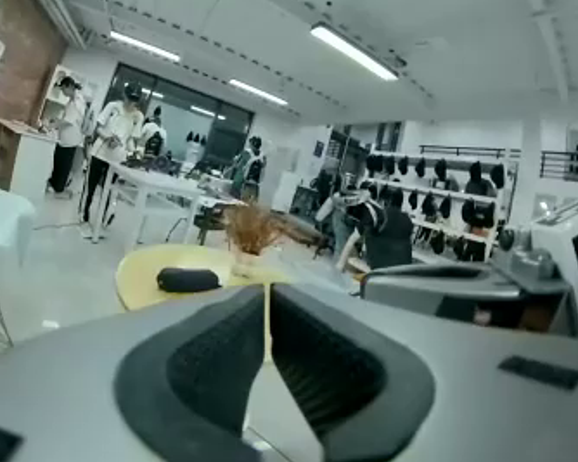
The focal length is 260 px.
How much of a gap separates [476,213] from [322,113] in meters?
3.195

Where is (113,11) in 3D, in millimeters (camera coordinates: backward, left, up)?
(-2348, 2544, 3023)

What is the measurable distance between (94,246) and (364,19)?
348.2 cm

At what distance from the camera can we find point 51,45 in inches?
102.14

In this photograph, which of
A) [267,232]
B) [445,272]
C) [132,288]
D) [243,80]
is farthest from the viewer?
[243,80]

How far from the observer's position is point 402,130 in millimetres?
5177

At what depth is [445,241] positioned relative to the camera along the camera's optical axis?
2.900 meters

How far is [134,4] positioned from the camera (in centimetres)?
234.0

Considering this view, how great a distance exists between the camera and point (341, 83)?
3.755 metres

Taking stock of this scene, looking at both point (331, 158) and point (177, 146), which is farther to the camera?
point (331, 158)

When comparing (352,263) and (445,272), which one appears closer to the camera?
(445,272)

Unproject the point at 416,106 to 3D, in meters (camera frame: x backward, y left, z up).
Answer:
(-3.707, -2.126, 1.909)

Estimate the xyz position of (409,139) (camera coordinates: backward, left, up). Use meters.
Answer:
(-5.301, -2.714, 1.910)

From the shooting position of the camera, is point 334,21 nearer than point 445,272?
No

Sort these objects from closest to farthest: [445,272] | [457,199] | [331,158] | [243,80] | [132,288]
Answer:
[445,272], [132,288], [457,199], [243,80], [331,158]

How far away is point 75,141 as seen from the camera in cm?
262.8

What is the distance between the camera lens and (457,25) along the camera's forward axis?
173.5 cm

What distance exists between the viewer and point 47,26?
2.224 metres

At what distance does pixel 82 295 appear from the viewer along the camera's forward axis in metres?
1.457

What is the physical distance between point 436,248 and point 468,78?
212.2cm

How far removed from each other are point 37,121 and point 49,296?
4097 mm

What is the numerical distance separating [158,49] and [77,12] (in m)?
1.685

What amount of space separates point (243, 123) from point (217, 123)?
509 mm
